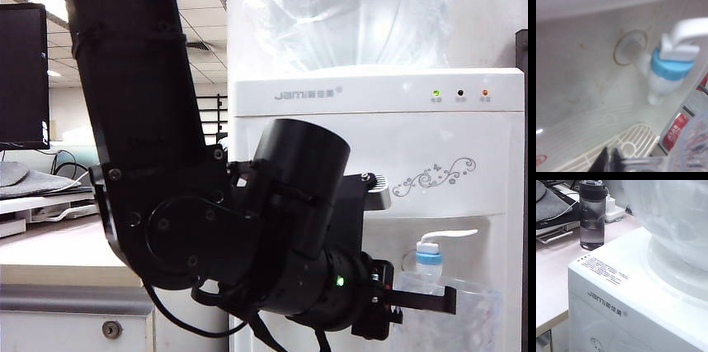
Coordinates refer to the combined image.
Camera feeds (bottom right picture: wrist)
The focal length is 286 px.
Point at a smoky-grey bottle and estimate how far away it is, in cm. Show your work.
Pixel: (592, 213)
Edges: (579, 211), (605, 211)
Apparent size = 605 − 579 = 26 px
Physical size ≈ 7.0 cm
Distance from the camera = focal length × physical size / apparent size = 286 × 7.0 / 26 = 77.0 cm
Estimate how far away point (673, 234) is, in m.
0.297
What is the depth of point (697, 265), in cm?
33.8
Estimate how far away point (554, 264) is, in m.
0.751
